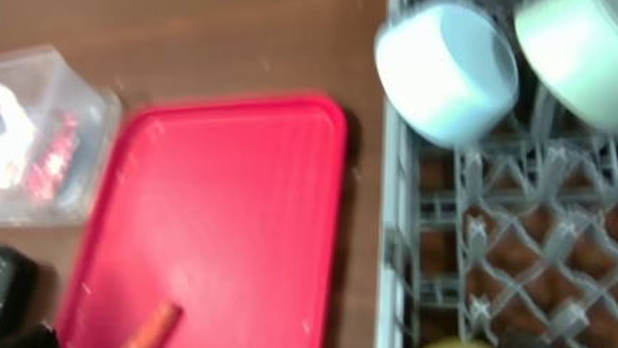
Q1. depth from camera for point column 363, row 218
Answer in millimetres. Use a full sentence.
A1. The estimated depth of point column 363, row 218 from the camera is 438 millimetres.

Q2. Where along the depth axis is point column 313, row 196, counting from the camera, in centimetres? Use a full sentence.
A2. Point column 313, row 196 is at a depth of 46.2 centimetres.

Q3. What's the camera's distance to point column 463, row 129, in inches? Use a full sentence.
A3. Point column 463, row 129 appears at a camera distance of 14.1 inches.

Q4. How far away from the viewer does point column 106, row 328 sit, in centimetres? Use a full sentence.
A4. In camera coordinates, point column 106, row 328 has a depth of 47.2 centimetres.

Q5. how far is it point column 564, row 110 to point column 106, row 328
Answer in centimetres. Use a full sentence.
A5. Going straight from point column 564, row 110 to point column 106, row 328 covers 48.3 centimetres.

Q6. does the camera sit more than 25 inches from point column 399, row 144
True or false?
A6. False.

